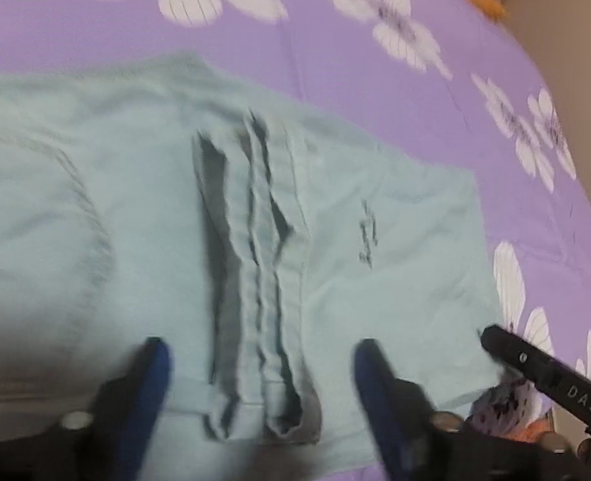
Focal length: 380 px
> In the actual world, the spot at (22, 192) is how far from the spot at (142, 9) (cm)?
Roughly 18 cm.
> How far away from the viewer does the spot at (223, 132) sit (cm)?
Roughly 18 cm.
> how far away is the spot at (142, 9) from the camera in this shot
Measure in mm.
Roughly 225 mm.
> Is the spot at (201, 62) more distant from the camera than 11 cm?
Yes.
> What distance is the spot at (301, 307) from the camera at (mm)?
Roughly 172 mm.
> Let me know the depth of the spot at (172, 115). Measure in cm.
Roughly 18 cm.
